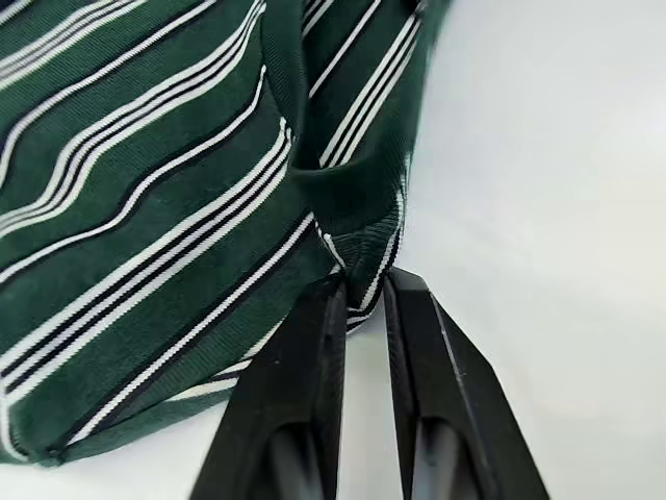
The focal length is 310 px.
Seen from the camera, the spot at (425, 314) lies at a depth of 69 mm.
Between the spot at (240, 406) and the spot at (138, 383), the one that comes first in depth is the spot at (240, 406).
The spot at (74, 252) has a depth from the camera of 117 mm.
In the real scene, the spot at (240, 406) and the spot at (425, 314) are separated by 41 mm, point to point.
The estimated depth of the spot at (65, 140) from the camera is 134 mm.
